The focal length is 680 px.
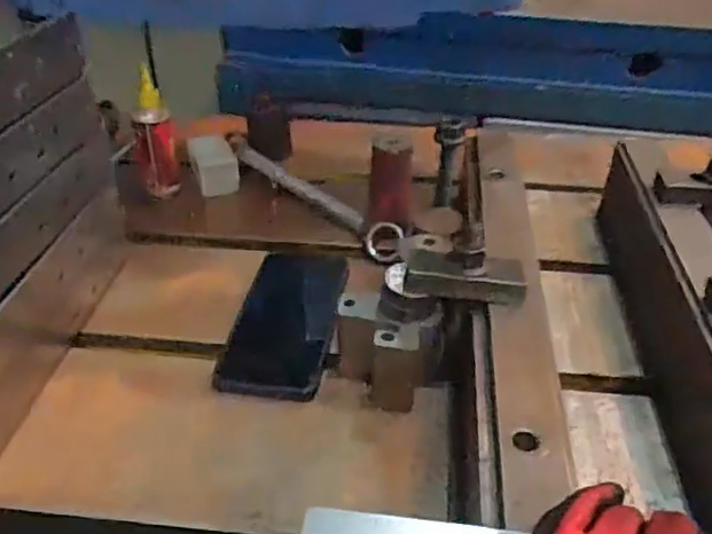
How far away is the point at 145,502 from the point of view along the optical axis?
0.409 m

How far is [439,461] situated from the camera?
1.472ft

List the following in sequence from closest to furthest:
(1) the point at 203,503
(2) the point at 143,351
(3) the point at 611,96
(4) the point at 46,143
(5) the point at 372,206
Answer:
(1) the point at 203,503 → (4) the point at 46,143 → (2) the point at 143,351 → (5) the point at 372,206 → (3) the point at 611,96

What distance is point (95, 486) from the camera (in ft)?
1.363

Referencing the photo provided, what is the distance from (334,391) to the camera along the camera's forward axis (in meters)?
0.491

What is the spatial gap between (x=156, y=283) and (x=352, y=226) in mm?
194

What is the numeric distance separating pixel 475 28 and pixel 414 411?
81.6 centimetres

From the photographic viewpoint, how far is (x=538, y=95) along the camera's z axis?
114.1 cm

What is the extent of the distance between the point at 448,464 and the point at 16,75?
1.238 ft

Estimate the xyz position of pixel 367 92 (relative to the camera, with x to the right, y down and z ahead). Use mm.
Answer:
(20, -300, 1163)

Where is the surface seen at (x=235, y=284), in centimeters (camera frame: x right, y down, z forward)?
(-10.7, 1.6, 60.0)

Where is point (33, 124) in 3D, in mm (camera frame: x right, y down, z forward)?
(-219, -97, 459)

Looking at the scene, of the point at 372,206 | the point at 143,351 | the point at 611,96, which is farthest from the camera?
the point at 611,96

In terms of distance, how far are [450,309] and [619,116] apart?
0.769m

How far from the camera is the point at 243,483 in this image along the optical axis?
433 mm

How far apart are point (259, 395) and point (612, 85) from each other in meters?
0.860

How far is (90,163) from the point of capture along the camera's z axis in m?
0.532

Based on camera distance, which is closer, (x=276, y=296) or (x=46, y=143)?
(x=46, y=143)

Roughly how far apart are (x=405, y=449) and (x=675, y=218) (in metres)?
0.292

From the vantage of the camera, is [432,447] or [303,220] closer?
[432,447]

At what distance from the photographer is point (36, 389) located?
1.604 feet

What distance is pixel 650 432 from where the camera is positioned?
464mm

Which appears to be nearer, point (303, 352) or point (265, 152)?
point (303, 352)
